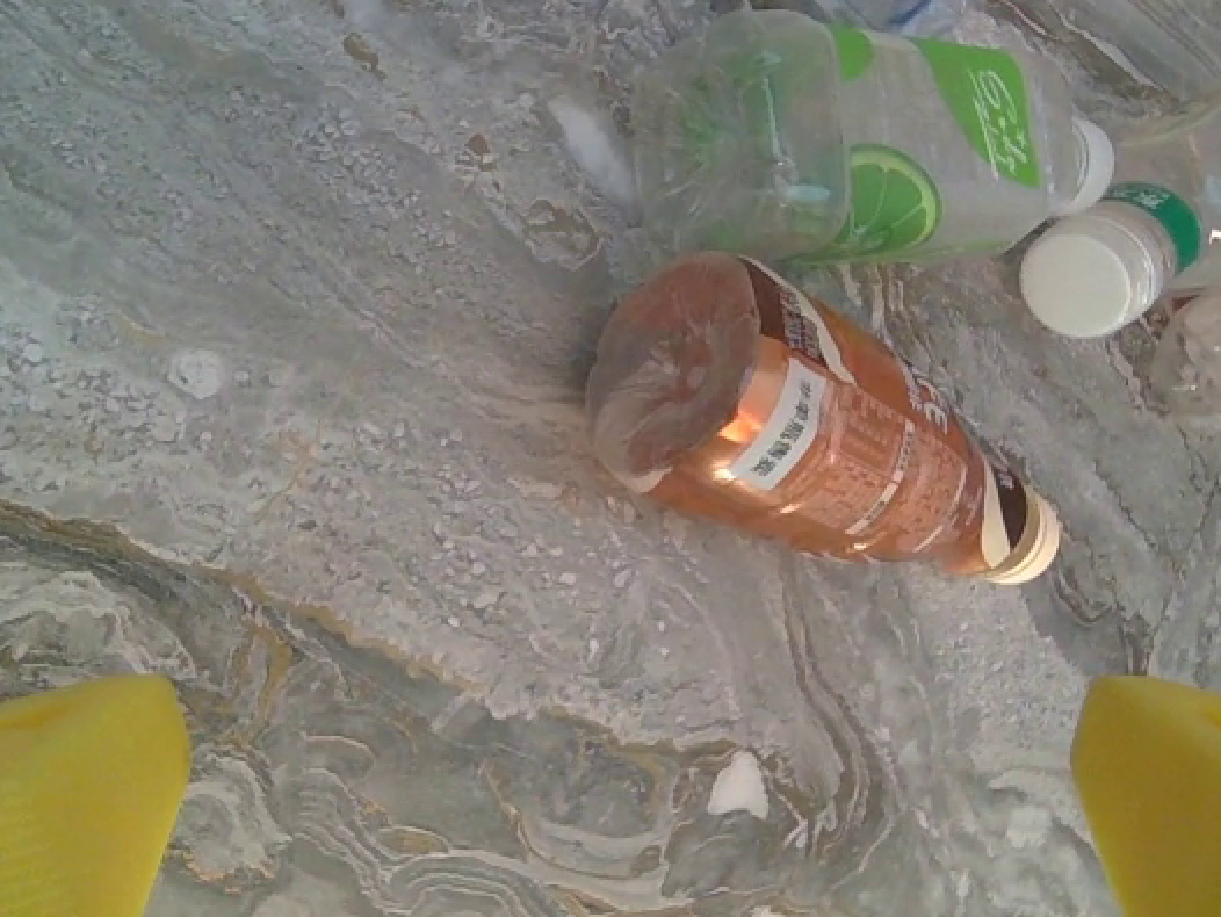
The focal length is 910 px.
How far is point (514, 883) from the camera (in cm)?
21.7
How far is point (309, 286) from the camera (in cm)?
20.1
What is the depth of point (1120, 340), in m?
0.363
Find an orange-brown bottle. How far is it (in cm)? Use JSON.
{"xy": [750, 409], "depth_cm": 18.3}
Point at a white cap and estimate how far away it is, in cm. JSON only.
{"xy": [1101, 263], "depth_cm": 29.0}
